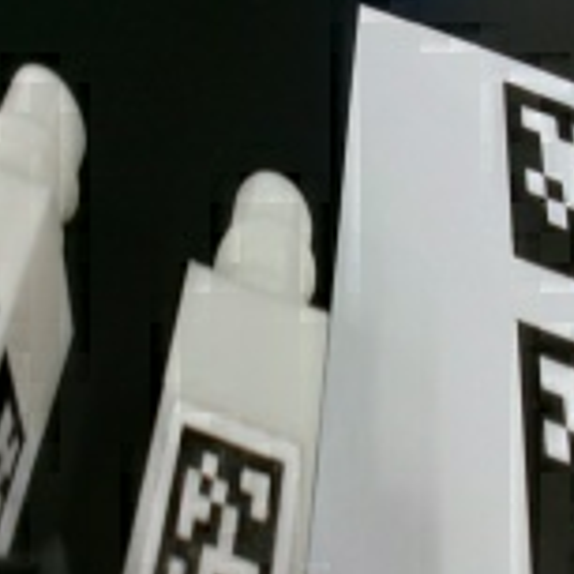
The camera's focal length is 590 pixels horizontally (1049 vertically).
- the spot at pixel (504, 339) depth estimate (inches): 6.7
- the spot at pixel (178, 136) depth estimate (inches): 7.2
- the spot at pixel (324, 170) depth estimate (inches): 7.3
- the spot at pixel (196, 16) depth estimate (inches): 8.1
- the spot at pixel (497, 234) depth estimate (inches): 7.3
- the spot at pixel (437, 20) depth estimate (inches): 8.8
